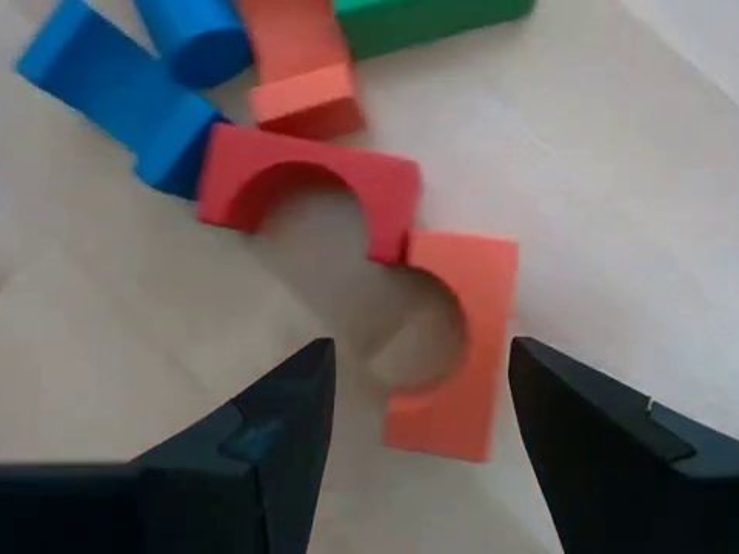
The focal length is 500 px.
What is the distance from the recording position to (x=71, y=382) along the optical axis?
0.603 ft

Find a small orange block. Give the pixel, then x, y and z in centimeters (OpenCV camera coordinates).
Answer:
[300,70], at (-2.1, -6.4, 15.5)

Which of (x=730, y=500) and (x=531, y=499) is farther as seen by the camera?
(x=531, y=499)

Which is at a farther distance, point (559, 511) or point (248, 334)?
point (248, 334)

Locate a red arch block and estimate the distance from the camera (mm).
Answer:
[330, 156], 140 mm

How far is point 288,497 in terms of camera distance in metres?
0.07

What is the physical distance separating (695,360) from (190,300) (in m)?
0.17

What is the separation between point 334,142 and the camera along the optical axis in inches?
6.69

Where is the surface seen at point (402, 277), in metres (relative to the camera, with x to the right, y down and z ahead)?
(0.011, 0.000, 0.166)

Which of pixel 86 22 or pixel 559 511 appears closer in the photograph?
pixel 559 511

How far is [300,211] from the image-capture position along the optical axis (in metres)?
0.17

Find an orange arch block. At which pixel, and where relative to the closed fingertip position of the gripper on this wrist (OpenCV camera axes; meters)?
(487, 348), offset (0.018, 0.001, 0.024)

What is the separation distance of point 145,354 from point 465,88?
14.4 cm

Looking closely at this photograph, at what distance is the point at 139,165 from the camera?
14.8 cm

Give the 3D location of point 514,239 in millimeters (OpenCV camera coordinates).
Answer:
(47, -12, 161)

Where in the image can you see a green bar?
[428, 19]

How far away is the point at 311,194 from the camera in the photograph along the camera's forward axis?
17.1 cm

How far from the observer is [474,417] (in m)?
0.13

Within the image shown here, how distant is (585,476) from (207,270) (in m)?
0.14

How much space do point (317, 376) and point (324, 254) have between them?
91 mm

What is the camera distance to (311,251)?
0.17 metres
